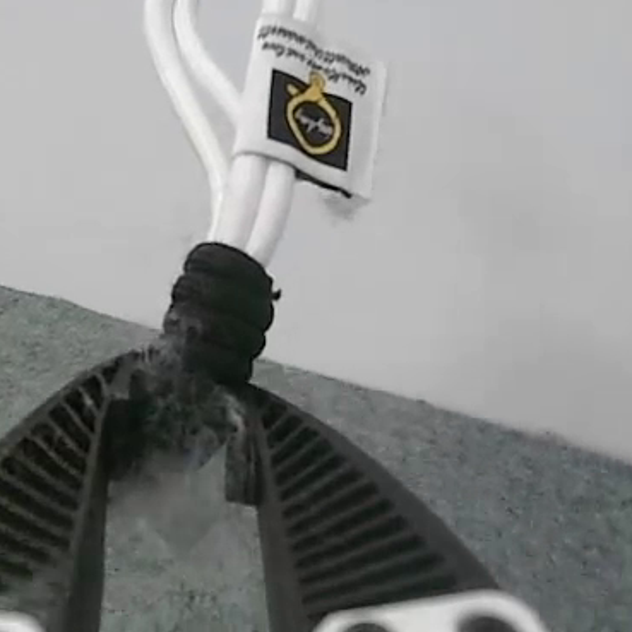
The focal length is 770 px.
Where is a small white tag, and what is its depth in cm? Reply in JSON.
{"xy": [312, 98], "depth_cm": 13.0}
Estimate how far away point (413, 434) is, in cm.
41.4
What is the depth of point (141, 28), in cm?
38.7
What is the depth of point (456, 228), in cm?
39.9
